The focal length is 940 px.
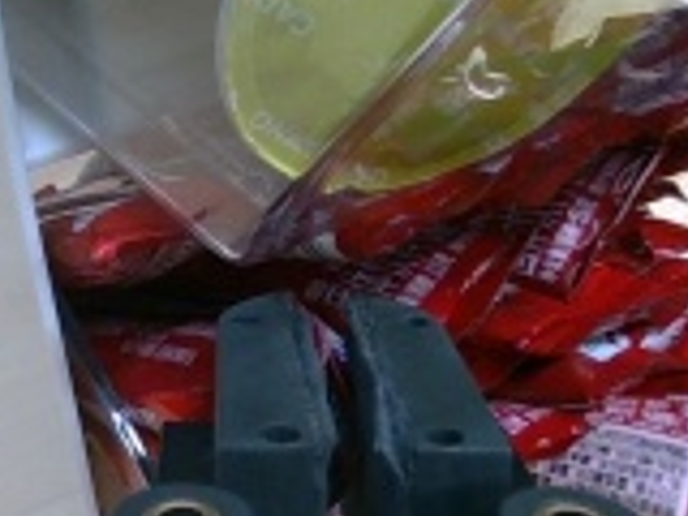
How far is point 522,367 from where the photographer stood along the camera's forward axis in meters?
0.151

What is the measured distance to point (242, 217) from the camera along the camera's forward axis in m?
0.100

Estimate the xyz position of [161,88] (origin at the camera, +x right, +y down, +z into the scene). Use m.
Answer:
(-0.020, -0.018, 0.100)

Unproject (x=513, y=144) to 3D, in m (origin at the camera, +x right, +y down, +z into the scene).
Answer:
(0.021, -0.014, 0.123)

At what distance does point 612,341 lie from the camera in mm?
161

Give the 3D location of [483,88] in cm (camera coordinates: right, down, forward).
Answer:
(1.5, -1.9, 10.7)

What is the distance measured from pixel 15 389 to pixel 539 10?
0.097 metres

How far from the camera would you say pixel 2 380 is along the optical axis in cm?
14.8

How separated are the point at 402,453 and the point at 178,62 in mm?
46

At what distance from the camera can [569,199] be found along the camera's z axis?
0.452 feet

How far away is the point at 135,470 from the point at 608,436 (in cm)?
7.3

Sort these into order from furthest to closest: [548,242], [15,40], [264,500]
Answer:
[548,242], [15,40], [264,500]

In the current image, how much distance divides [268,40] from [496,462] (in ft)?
0.140

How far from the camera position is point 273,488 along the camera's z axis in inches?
3.09

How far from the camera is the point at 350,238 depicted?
0.114 meters

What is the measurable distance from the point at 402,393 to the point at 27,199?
58 mm

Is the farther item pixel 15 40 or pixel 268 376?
pixel 15 40

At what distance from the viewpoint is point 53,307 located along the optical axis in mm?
126

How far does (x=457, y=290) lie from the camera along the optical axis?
0.125 meters

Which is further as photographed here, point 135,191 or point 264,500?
point 135,191

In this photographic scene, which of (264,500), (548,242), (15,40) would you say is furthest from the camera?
(548,242)
